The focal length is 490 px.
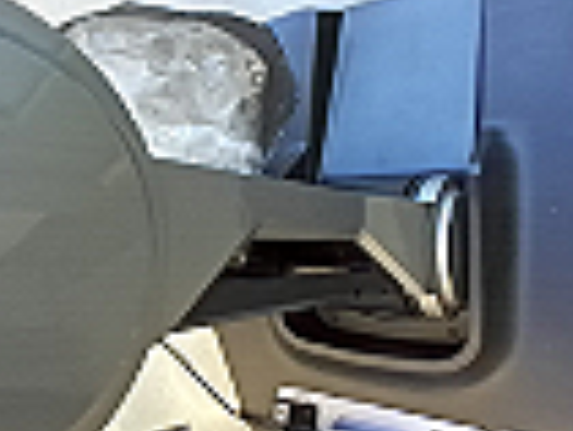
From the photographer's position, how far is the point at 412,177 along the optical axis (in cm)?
46.2

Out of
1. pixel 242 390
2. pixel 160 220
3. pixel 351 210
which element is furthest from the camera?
pixel 242 390

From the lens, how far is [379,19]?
0.542 metres

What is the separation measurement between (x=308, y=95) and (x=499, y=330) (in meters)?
0.314

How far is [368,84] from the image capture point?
533mm

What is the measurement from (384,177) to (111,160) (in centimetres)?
38.8

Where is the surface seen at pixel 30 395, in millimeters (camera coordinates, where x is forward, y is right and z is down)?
(119, -63, 44)

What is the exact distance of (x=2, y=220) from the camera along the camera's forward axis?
113mm

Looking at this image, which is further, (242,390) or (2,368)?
(242,390)

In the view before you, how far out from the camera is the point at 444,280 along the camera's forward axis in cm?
39.7

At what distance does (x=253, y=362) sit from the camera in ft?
1.892

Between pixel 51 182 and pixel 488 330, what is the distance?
15.09 inches

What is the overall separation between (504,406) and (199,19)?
0.387 metres

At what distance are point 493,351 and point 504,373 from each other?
1.9 centimetres

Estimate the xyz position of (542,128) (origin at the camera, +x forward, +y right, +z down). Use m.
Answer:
(0.408, 0.210, -0.072)

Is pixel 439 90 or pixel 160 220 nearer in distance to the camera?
pixel 160 220

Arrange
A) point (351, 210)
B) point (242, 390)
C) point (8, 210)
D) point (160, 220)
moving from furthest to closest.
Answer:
point (242, 390)
point (351, 210)
point (160, 220)
point (8, 210)

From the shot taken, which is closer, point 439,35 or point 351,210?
point 351,210

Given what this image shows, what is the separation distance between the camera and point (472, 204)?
421mm

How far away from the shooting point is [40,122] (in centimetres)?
11.9

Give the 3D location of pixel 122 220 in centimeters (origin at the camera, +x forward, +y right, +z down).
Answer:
(14.0, -4.7, 0.2)

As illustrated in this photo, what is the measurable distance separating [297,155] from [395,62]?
143mm

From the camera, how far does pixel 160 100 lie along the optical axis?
340 mm
